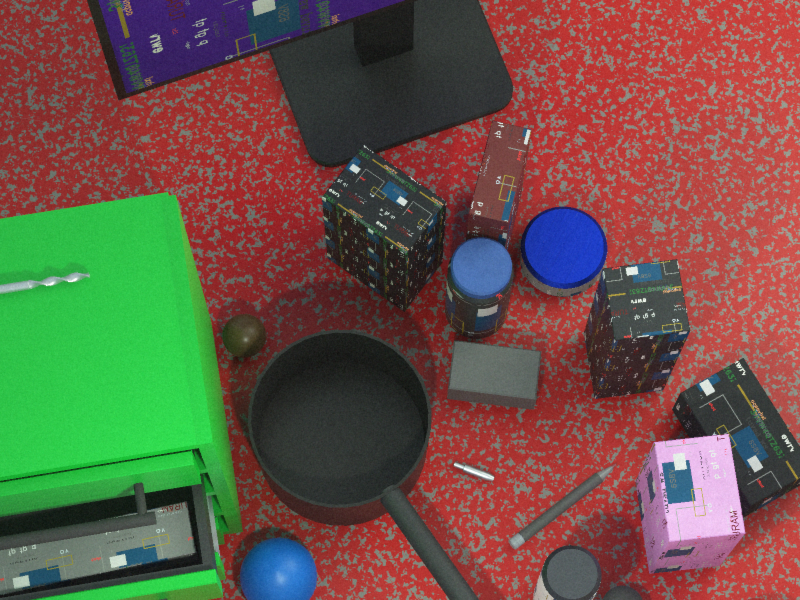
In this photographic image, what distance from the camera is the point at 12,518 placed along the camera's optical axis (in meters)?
1.88

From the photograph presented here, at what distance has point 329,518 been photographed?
2032mm

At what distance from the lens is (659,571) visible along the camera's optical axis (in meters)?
2.05

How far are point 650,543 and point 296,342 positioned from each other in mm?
380

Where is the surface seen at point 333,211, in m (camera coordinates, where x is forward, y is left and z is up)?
(1.993, 0.061, 0.082)

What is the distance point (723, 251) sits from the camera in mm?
2150

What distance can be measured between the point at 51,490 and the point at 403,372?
17.28 inches

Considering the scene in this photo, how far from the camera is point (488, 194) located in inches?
77.72

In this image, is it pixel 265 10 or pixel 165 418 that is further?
pixel 265 10

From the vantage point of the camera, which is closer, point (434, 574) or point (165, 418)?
point (165, 418)

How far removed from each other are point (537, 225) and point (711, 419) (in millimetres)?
259

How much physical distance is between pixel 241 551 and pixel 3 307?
0.42 metres

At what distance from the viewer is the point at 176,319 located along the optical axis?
5.746 ft

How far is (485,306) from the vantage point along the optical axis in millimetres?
2016

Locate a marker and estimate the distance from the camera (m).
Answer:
(559, 508), 2.061 m

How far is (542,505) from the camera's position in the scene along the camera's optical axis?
207.3cm

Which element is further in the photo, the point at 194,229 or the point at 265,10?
the point at 194,229

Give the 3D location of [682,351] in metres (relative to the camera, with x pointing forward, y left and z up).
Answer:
(2.119, -0.277, -0.050)

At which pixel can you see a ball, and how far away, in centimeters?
[244,335], 207.9 centimeters
